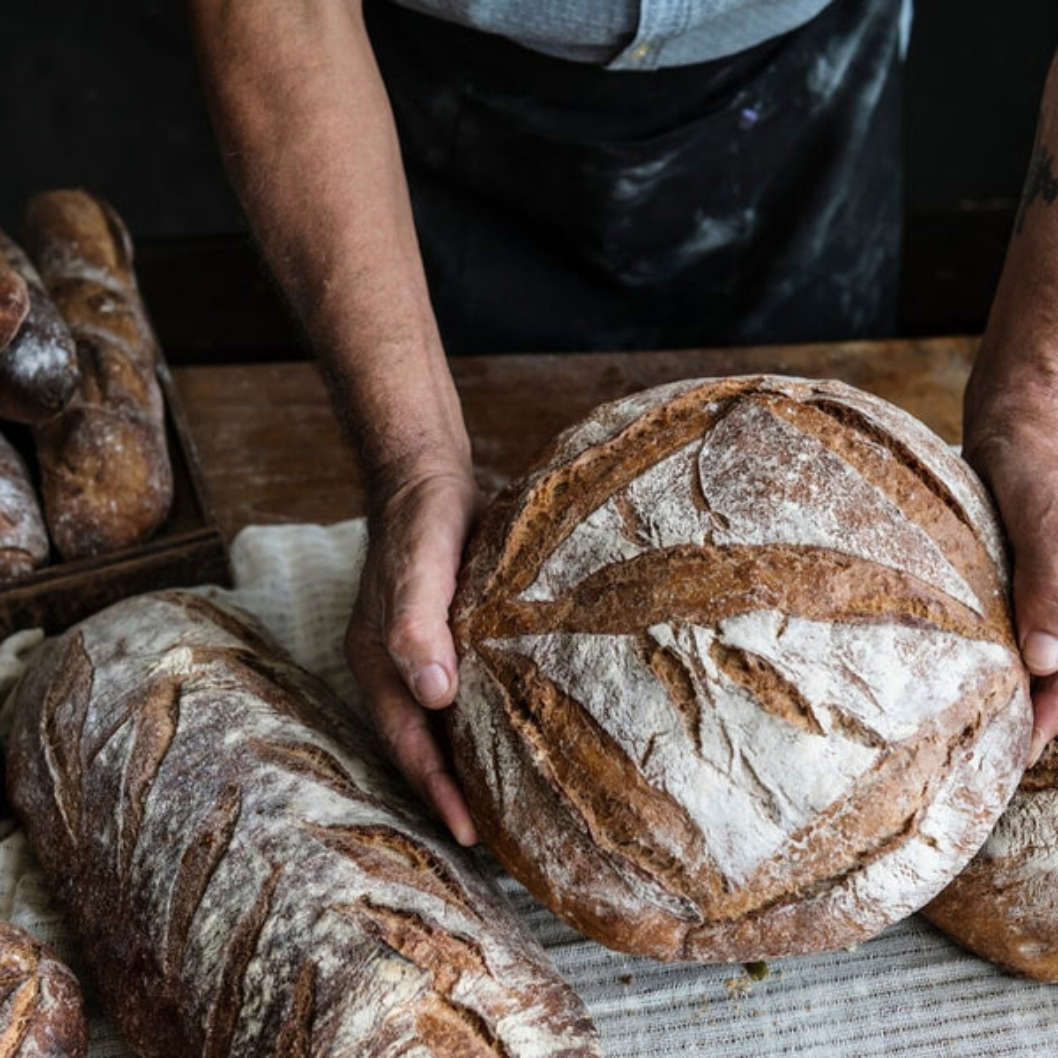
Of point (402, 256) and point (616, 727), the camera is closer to point (616, 727).
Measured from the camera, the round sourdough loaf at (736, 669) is 36.7 inches away.
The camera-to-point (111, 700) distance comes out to 41.4 inches.
